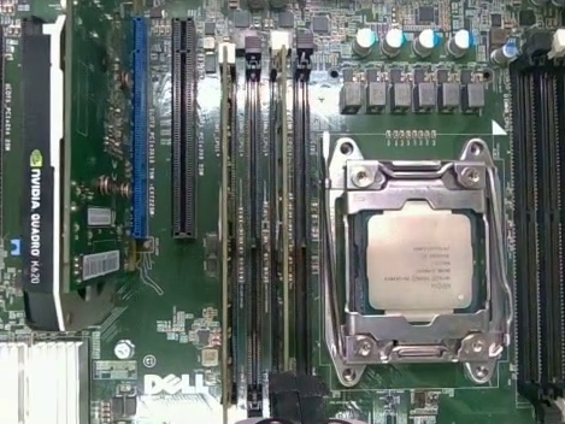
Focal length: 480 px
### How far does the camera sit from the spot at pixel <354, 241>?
It's about 19.7 cm away.

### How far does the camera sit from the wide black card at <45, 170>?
It's about 12.7 cm away.

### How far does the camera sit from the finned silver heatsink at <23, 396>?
It's about 18.1 cm away.

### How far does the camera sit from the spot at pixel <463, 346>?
It's about 19.7 cm away.

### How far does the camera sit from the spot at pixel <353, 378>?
It's about 19.9 cm away.

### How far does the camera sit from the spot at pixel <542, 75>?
It's about 20.4 cm away.

